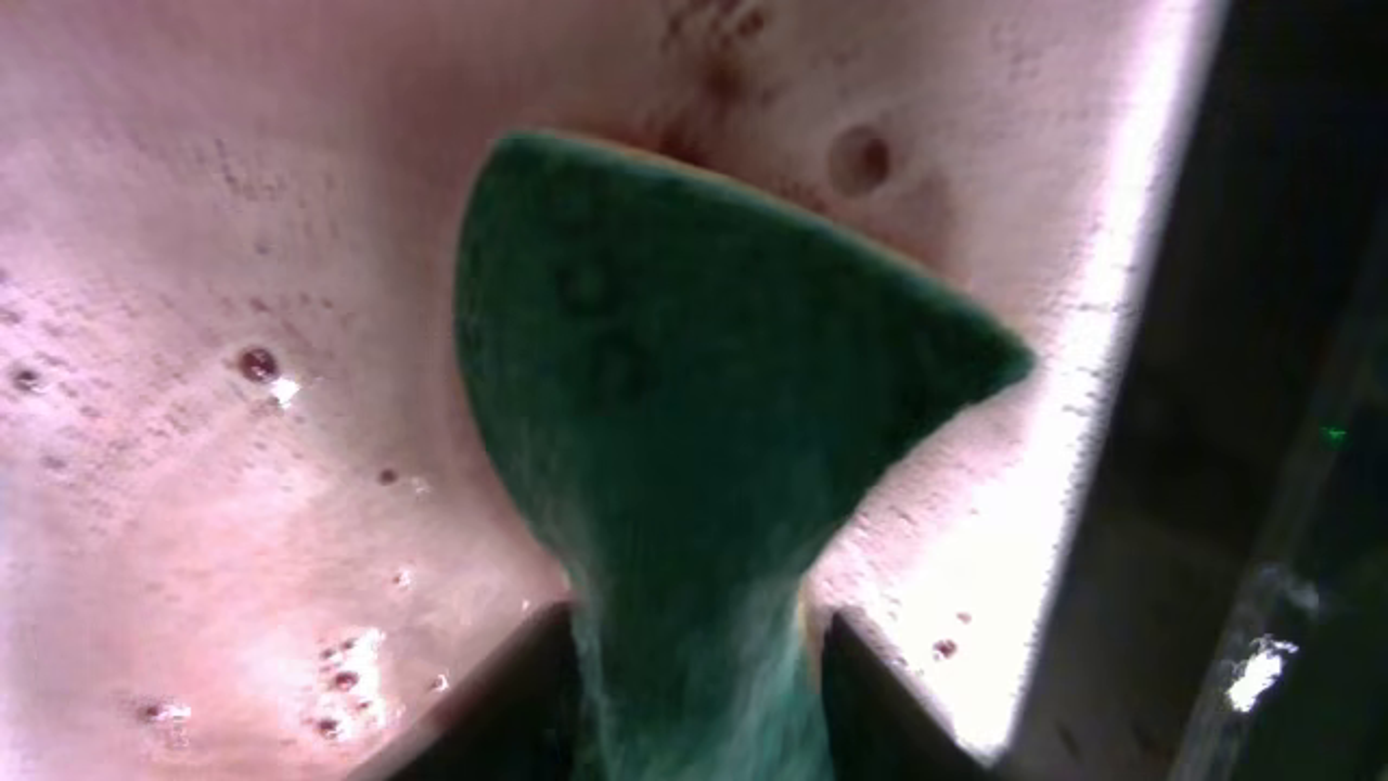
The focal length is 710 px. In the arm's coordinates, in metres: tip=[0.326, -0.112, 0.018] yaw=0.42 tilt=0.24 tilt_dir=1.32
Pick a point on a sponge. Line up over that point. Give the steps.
Sponge: at (695, 393)
Going straight down, the gripper lands at: (693, 641)
Offset right in the image ≈ -0.001 m
Offset up in the image ≈ 0.035 m
Image right, in the arm's axes = (cos(yaw), sin(yaw)) = (cos(0.42), sin(0.42)) = (0.913, 0.408)
Image up, in the arm's axes = (-sin(yaw), cos(yaw)) = (-0.408, 0.913)
Move = offset right × image right + offset up × image up = -0.001 × (0.913, 0.408) + 0.035 × (-0.408, 0.913) = (-0.015, 0.032) m
Target = tip + move = (0.326, -0.112) + (-0.015, 0.032) = (0.311, -0.080) m
Length of the move = √((-0.015)² + 0.032²) = 0.035 m
Already lined up (within 0.02 m)? 0.035 ≥ 0.02, so no
